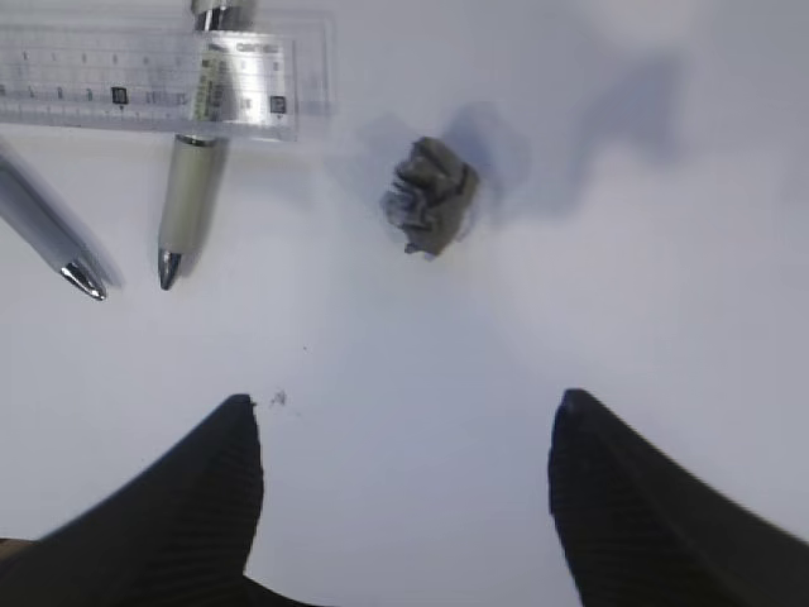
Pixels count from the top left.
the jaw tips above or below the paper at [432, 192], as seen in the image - Below
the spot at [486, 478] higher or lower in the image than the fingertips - Lower
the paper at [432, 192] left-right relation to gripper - Right
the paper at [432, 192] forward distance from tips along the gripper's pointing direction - 6 cm
